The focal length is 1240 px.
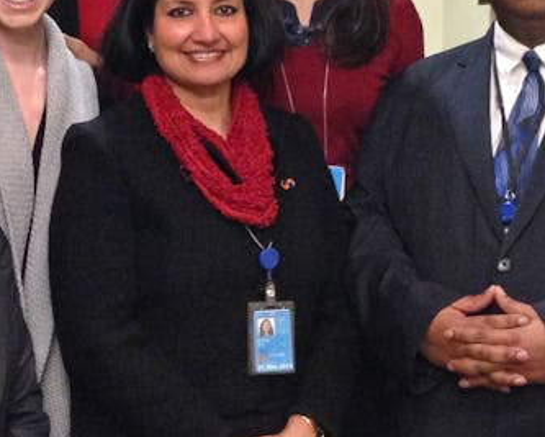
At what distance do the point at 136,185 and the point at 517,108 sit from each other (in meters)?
0.68

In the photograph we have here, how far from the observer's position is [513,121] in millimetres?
2183

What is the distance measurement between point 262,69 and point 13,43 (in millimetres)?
469

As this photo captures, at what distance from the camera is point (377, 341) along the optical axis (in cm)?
222

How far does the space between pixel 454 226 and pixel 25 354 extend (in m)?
0.75

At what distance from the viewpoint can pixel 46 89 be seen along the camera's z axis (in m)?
2.29

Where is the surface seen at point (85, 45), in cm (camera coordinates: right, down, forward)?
(-39, -37, 259)

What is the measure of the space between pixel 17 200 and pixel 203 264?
14.1 inches

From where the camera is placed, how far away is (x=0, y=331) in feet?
6.43

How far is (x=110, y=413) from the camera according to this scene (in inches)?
84.1

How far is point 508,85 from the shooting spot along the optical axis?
2.23 m

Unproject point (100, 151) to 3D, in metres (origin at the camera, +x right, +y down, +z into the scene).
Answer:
(-0.30, -0.12, 2.13)

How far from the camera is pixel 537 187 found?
2078 millimetres

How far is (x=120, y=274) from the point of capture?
6.80 feet

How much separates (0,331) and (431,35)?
3.41m

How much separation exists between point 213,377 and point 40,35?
2.40 feet

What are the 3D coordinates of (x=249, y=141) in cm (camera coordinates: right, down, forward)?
(-4, -14, 223)

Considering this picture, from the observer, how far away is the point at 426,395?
2.17 m
